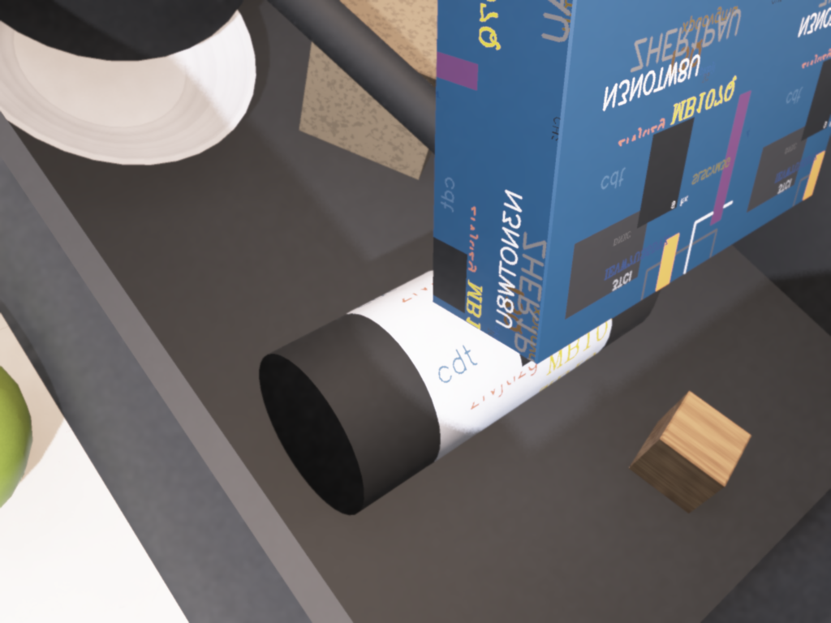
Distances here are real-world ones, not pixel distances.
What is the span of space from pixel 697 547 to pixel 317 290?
9.02 inches

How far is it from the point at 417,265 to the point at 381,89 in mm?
125

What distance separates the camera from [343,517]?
36.1cm

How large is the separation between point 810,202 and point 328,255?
28.0 cm

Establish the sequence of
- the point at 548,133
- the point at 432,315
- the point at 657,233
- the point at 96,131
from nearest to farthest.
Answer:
the point at 548,133 → the point at 657,233 → the point at 432,315 → the point at 96,131

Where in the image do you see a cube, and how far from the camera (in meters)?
[691,453], 0.379 meters

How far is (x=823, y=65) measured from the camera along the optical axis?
1.180 feet

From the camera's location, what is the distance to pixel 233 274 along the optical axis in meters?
0.422

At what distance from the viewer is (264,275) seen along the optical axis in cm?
42.6

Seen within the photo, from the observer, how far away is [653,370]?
0.448 metres

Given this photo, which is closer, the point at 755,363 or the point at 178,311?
the point at 178,311

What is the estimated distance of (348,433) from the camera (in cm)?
30.6

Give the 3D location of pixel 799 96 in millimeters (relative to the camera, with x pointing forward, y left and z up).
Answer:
(357, -169, 95)

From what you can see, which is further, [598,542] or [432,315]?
[598,542]

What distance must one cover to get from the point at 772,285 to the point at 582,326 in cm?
25.7

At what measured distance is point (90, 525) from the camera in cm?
33.8

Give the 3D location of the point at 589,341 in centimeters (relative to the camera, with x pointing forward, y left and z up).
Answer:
(38.2, -8.2, -1.4)

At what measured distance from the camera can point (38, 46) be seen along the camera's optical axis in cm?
42.3
